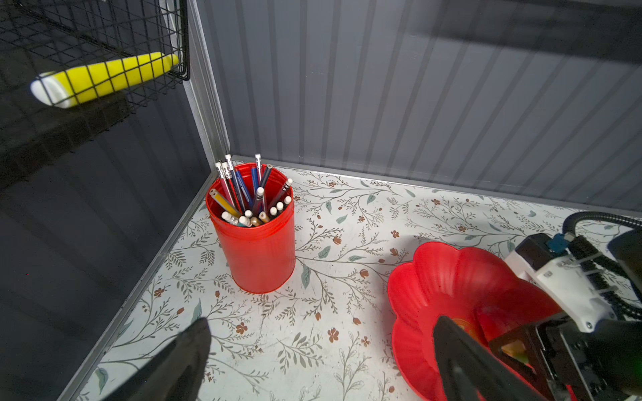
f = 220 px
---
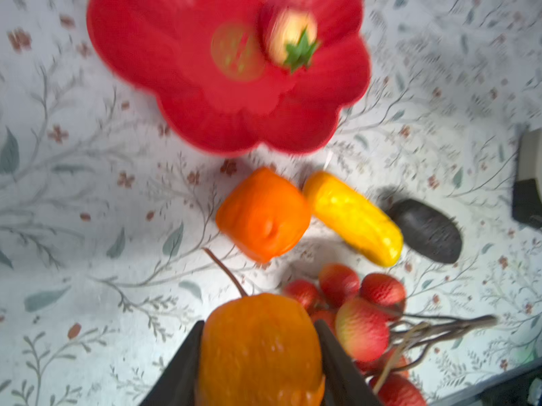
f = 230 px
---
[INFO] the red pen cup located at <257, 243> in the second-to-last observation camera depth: 25.4 centimeters.
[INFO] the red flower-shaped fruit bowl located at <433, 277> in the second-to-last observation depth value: 36.4 centimeters.
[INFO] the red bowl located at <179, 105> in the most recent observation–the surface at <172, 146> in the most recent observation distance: 3.9 centimeters.
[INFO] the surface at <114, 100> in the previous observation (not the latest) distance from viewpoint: 15.0 centimeters.
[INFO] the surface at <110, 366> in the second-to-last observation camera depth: 27.2 centimeters.
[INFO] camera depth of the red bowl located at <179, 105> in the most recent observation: 18.7 centimeters.
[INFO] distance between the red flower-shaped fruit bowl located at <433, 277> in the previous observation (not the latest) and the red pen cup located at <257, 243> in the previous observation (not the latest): 28.6 centimeters.
